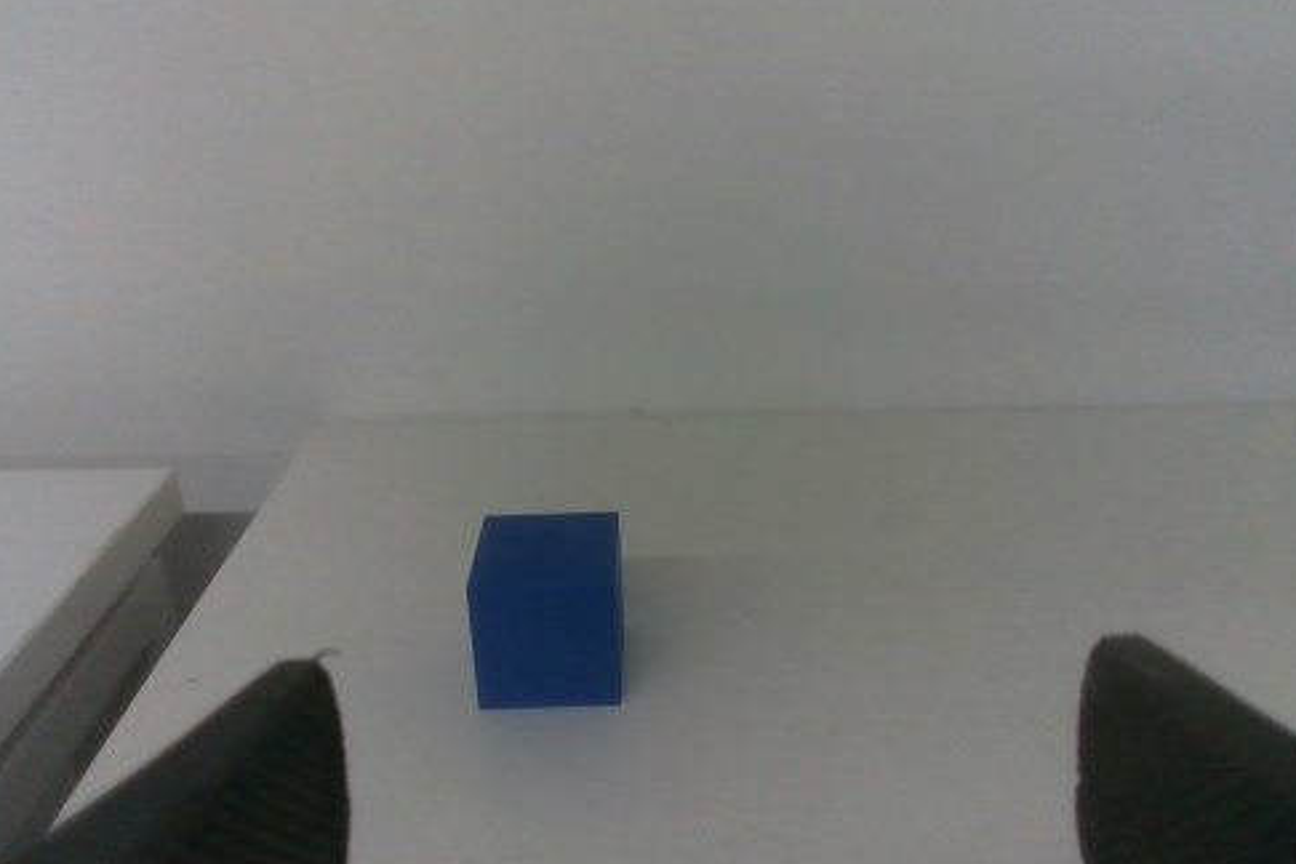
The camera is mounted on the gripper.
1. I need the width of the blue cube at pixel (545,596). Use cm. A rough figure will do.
5cm
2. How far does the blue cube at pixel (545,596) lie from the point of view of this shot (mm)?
404mm
